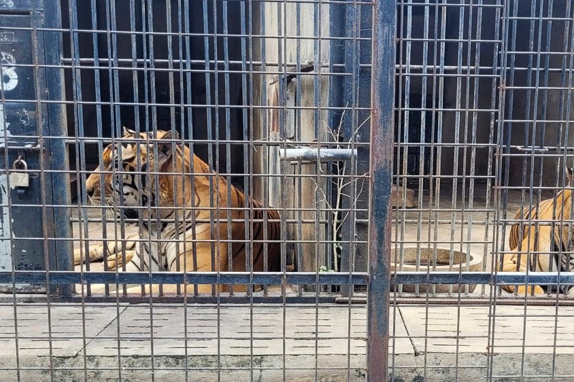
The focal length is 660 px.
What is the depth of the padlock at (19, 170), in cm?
385.9
